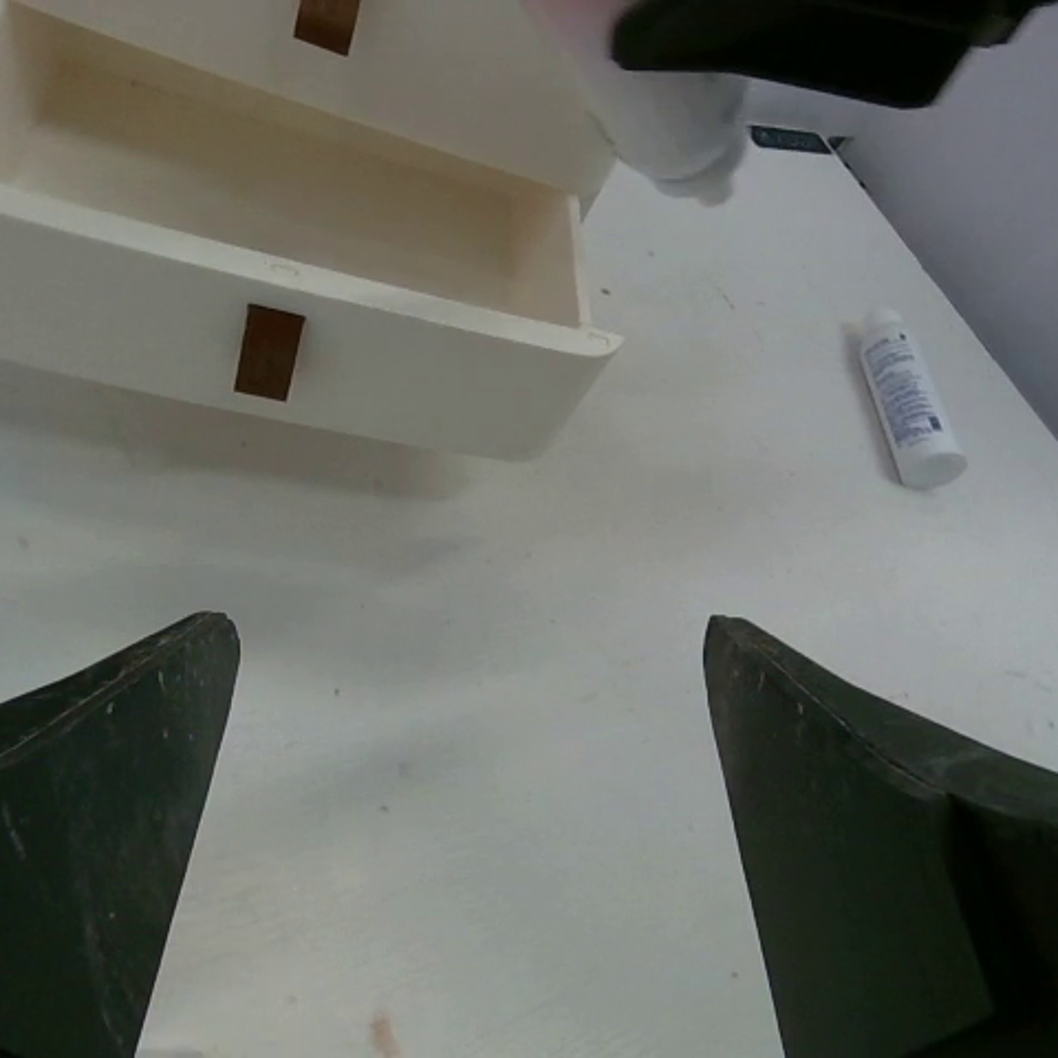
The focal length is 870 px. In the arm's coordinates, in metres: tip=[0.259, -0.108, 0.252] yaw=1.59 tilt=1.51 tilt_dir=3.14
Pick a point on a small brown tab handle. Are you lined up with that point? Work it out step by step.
Small brown tab handle: at (272, 329)
Going straight down, the gripper lands at: (259, 919)
Offset right in the image ~ -0.044 m
Offset up in the image ~ 0.167 m
Image right, in the arm's axes = (cos(yaw), sin(yaw)) = (cos(1.59), sin(1.59)) = (-0.019, 1.000)
Image up, in the arm's axes = (-sin(yaw), cos(yaw)) = (-1.000, -0.019)
Move = offset right * image right + offset up * image up = -0.044 * (-0.019, 1.000) + 0.167 * (-1.000, -0.019) = (-0.166, -0.047) m
Goal = tip + move = (0.259, -0.108) + (-0.166, -0.047) = (0.093, -0.155) m
Distance to move = sqrt((-0.166)**2 + (-0.047)**2) = 0.173 m
Lined up (within 0.02 m)? 0.173 >= 0.02, so no
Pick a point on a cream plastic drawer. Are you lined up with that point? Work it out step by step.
Cream plastic drawer: at (76, 148)
Going straight down, the gripper lands at: (259, 919)
Offset right in the image ~ -0.144 m
Offset up in the image ~ 0.286 m
Image right, in the arm's axes = (cos(yaw), sin(yaw)) = (cos(1.59), sin(1.59)) = (-0.019, 1.000)
Image up, in the arm's axes = (-sin(yaw), cos(yaw)) = (-1.000, -0.019)
Move = offset right * image right + offset up * image up = -0.144 * (-0.019, 1.000) + 0.286 * (-1.000, -0.019) = (-0.283, -0.149) m
Goal = tip + move = (0.259, -0.108) + (-0.283, -0.149) = (-0.024, -0.257) m
Distance to move = sqrt((-0.283)**2 + (-0.149)**2) = 0.320 m
Lined up (within 0.02 m)? 0.320 >= 0.02, so no
